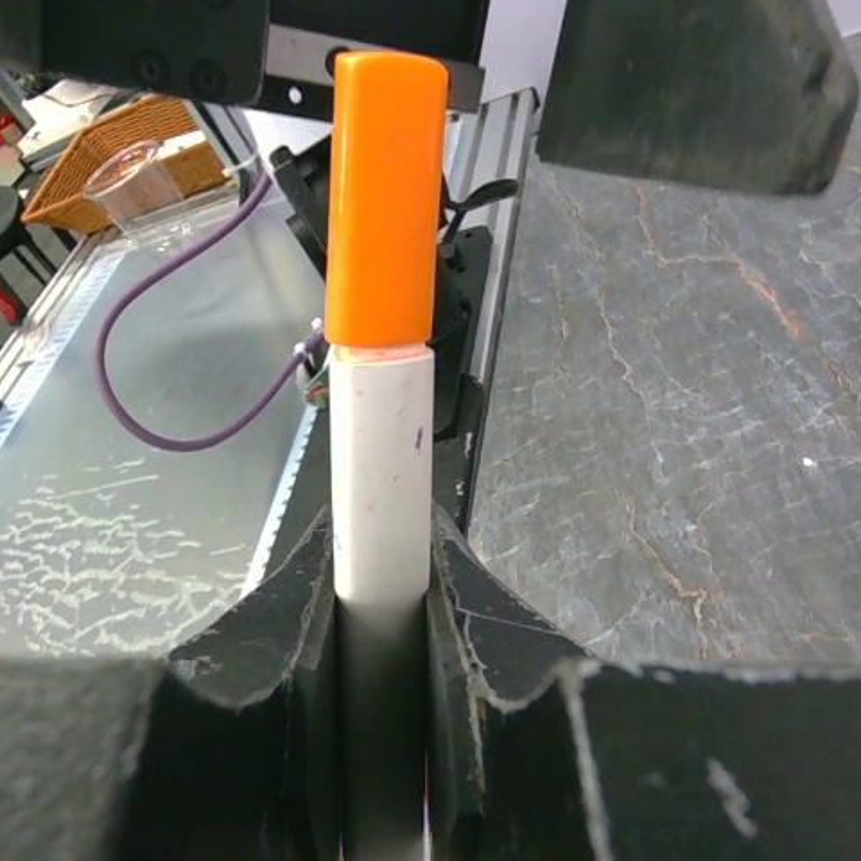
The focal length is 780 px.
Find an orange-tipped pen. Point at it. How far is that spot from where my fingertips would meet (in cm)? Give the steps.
Where the fingertips would meet: at (384, 520), depth ≈ 15.0 cm
Orange-tipped pen: at (388, 85), depth ≈ 7.8 cm
Forward = object depth - fingertip depth = 7.8 - 15.0 = -7.2 cm
Right of the fingertips ≈ 0.1 cm
Down from the fingertips ≈ -5.2 cm
Straight-line distance = √(forward² + right² + down²) = √((-7.2)² + 0.1² + (-5.2)²) = 8.9 cm
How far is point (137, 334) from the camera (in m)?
0.716
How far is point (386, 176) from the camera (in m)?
0.081
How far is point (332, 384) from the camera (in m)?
0.093
